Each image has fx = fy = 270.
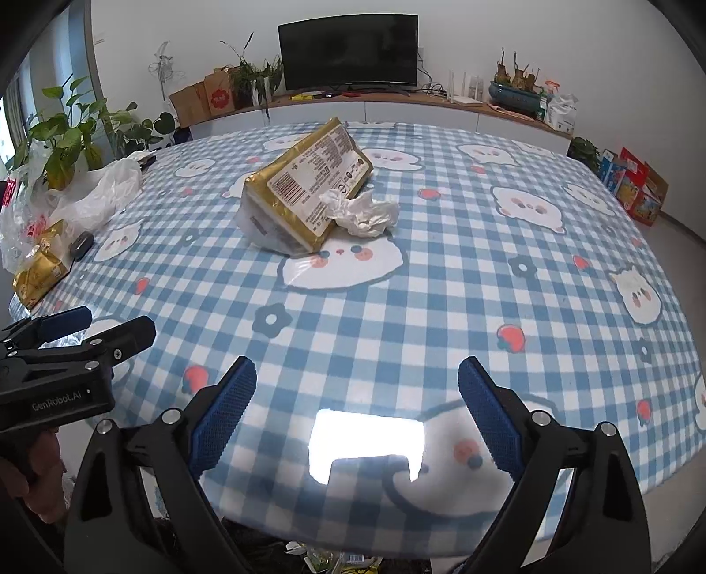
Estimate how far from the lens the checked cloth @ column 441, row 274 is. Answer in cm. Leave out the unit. 21.2
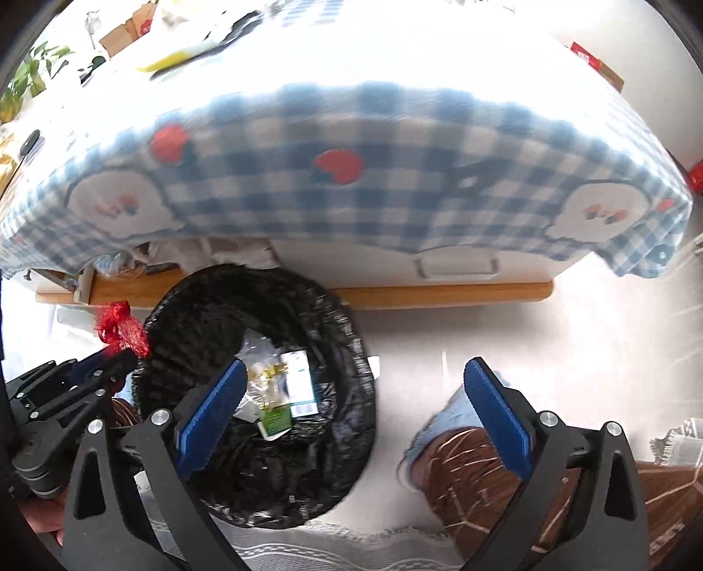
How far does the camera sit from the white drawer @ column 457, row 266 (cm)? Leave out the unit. 29.0
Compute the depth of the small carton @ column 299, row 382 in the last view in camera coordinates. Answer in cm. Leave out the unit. 41.0
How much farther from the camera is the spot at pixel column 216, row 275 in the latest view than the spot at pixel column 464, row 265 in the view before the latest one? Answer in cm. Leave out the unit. 4.6
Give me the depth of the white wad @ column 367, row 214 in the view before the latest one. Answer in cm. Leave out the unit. 22.6
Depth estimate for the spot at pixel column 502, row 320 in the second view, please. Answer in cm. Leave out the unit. 51.8
